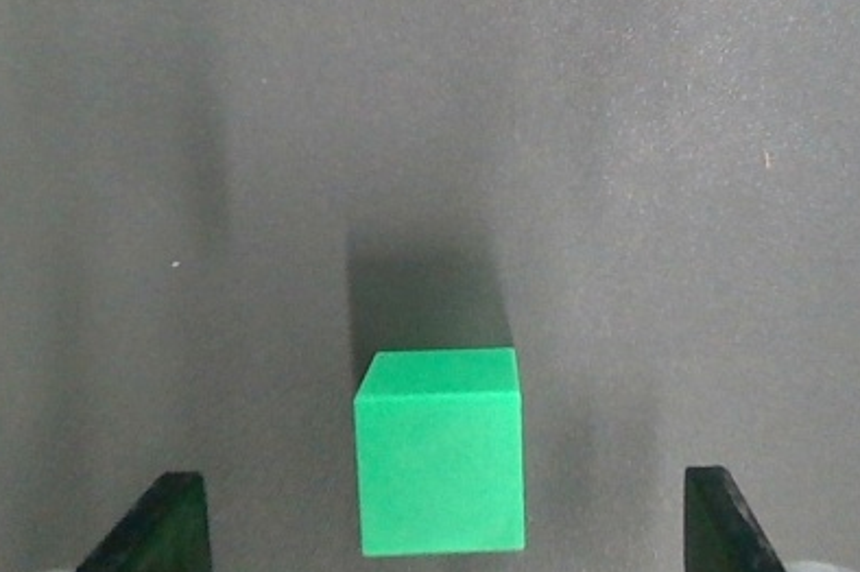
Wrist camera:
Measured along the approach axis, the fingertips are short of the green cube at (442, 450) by 11 mm.
